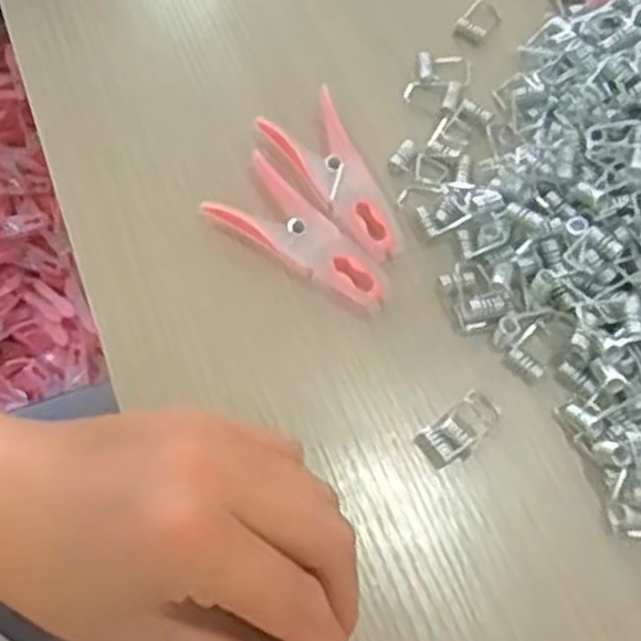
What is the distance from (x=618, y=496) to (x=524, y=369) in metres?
0.05

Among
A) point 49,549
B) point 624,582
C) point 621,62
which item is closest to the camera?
point 49,549

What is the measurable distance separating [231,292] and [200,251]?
2.1 centimetres

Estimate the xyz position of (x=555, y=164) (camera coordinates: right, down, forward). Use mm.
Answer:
(92, -64, 360)

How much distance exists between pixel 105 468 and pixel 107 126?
0.17 m

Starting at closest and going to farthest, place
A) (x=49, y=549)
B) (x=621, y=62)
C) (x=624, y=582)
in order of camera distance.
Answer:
1. (x=49, y=549)
2. (x=624, y=582)
3. (x=621, y=62)

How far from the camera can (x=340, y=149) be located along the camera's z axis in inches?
14.27

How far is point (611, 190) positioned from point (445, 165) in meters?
0.06

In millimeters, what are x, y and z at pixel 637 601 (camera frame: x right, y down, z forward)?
(103, 91, 325)

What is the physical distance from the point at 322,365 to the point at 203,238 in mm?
69

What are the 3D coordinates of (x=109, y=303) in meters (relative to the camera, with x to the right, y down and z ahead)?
(-0.083, -0.007, 0.337)

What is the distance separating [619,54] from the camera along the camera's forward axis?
1.208ft

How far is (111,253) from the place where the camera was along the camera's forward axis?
0.34m

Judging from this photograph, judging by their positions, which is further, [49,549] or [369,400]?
[369,400]

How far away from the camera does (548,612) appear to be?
329 millimetres

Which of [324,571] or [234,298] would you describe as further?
[234,298]

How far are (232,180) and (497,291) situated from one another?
11.2cm

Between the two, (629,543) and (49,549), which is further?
(629,543)

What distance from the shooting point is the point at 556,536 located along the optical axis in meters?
0.33

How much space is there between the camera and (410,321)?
0.35 meters

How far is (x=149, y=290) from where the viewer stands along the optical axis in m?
0.34

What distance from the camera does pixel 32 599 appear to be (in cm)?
26.4

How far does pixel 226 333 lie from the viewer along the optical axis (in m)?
0.34
